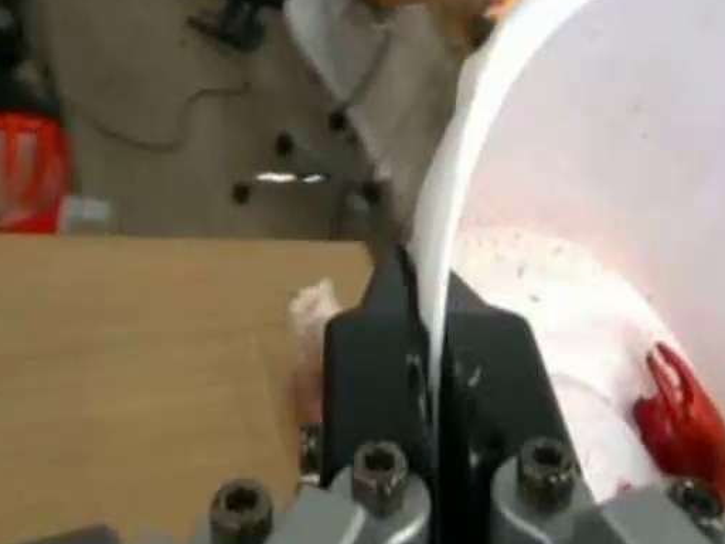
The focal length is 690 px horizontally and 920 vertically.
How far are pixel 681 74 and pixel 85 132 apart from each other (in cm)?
226.1

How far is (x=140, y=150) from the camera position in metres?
2.301

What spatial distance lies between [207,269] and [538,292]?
1.932 ft

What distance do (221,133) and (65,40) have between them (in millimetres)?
596

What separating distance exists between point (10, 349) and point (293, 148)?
223.4 cm

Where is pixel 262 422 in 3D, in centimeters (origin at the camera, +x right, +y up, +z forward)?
(-9.8, -10.9, 66.4)

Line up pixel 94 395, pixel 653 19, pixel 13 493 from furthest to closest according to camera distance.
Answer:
pixel 94 395 > pixel 13 493 > pixel 653 19

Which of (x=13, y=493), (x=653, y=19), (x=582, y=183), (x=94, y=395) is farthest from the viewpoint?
(x=94, y=395)

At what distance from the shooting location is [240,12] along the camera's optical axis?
3092mm

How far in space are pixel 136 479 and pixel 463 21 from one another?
128.5 cm

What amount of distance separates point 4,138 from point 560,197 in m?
1.522

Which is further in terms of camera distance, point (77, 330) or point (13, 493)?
point (77, 330)

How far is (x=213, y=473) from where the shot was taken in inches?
23.60

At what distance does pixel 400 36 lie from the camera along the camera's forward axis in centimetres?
189.5

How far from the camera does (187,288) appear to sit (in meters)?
0.726

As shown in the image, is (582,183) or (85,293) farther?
(85,293)

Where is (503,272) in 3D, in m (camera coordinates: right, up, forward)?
(0.043, 0.000, 0.213)

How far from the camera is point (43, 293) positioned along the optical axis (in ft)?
2.064

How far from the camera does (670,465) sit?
21.2cm

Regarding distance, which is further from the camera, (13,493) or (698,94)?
(13,493)

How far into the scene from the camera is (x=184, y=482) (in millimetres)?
583

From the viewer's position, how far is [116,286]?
0.677 meters

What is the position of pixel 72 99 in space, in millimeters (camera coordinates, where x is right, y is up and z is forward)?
(-963, 427, 2272)
